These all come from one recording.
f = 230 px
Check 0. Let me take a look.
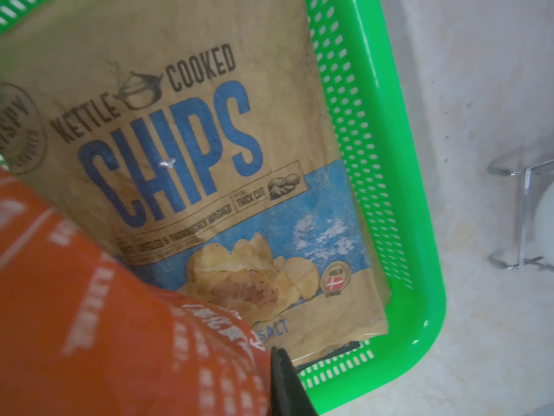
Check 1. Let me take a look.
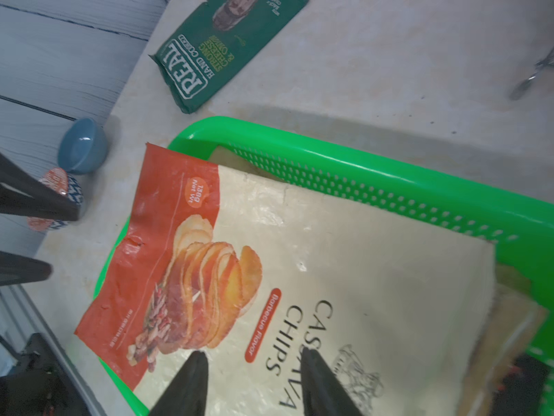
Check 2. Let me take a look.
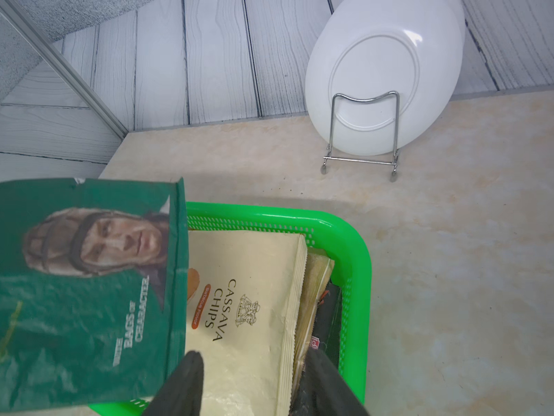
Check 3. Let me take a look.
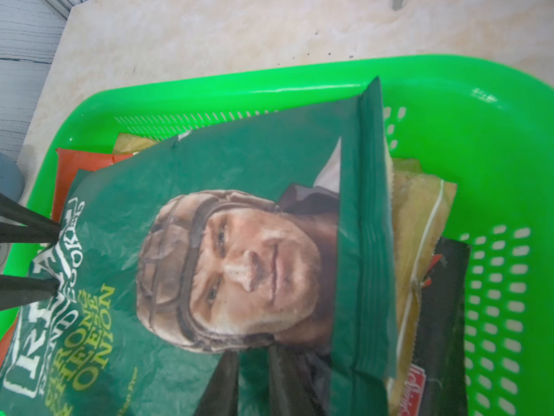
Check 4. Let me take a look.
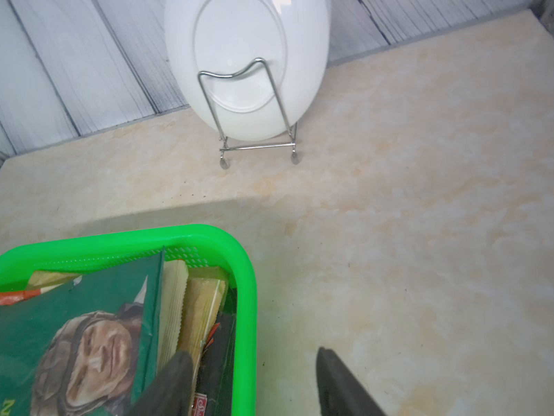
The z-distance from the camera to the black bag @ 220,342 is 8 in.
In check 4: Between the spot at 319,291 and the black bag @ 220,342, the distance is 5 in.
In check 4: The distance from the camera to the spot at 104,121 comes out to 20 in.
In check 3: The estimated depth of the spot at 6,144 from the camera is 17 in.
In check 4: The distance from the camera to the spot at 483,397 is 8 in.
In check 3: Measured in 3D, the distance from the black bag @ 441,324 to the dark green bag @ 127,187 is 8 in.
